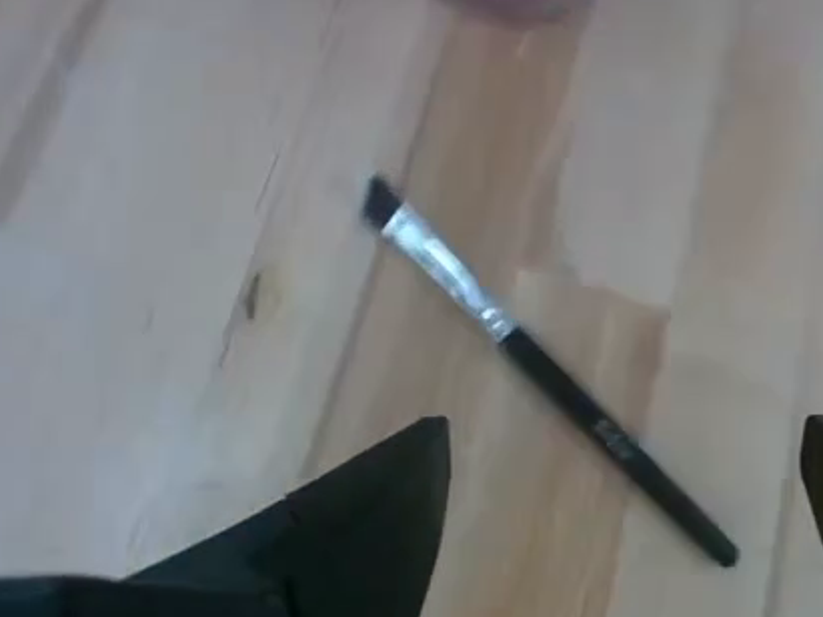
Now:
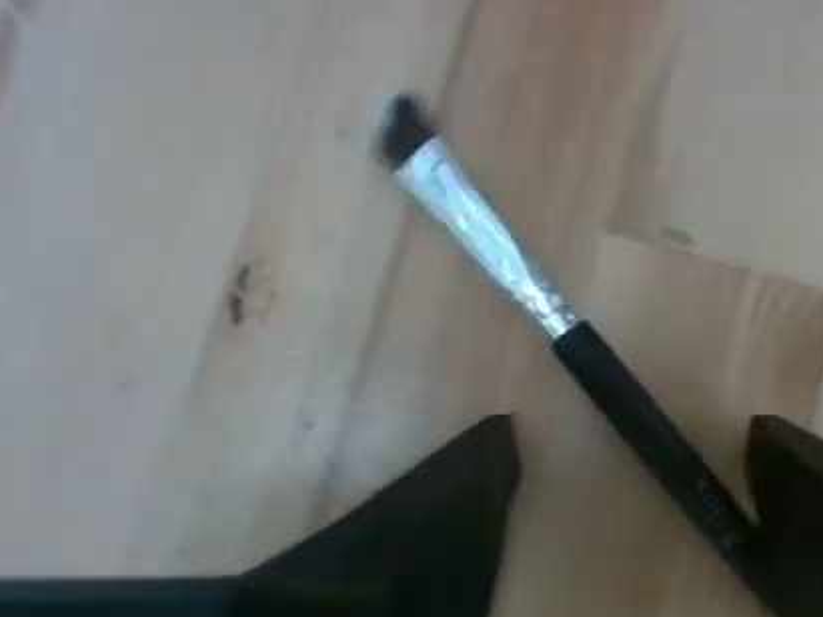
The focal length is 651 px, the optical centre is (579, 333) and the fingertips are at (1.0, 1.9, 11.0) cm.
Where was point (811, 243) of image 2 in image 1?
[654, 276]
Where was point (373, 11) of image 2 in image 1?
[354, 110]
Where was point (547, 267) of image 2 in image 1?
[486, 289]
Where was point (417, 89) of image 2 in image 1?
[386, 169]
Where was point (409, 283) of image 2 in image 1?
[382, 293]
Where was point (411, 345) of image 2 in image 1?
[383, 335]
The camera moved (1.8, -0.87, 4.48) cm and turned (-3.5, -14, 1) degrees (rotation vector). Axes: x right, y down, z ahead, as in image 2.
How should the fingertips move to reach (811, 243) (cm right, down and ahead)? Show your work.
Same point in image 1: (654, 276)
Lens distortion: small, but there's too little parallax to triangulate reliably
Estimated depth: about 10.1 cm
Right of the camera = (x - centre x) * depth / focal length = (811 - 579) * 10.1 / 651 = 3.6 cm
Down from the camera = (y - centre y) * depth / focal length = (243 - 333) * 10.1 / 651 = -1.4 cm
Offset = (right, down, depth) - fingertips = (3.6, -1.4, 10.1) - (1.0, 1.9, 11.0) = (2.6, -3.3, -0.9) cm
Would the fingertips close on that exact spot? no
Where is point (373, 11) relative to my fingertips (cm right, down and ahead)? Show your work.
Same point in image 1: (354, 110)
Lens distortion: small
Corrected for the turn = (354, 110) rotated by (3.5, 14, -1) degrees = (514, 80)
Shift in x = 514 - 373 = 141 px
Pixels from centre = 514 - 579 = -65 px
Depth = (focal length * move right - pixels from centre * move ahead) / shift = (651 * 1.8 - (-65) * 4.48) / 141 = (1171.8 - (-291.2)) / 141 = 1463 / 141 = 10.4 cm
Right of the camera = (x - centre x) * depth / focal length = (373 - 579) * 10.4 / 651 = -3.3 cm
Down from the camera = (y - centre y) * depth / focal length = (11 - 333) * 10.4 / 651 = -5.1 cm
Offset = (right, down, depth) - fingertips = (-3.3, -5.1, 10.4) - (1.0, 1.9, 11.0) = (-4.3, -7.0, -0.6) cm
Would the fingertips close on that exact spot? no
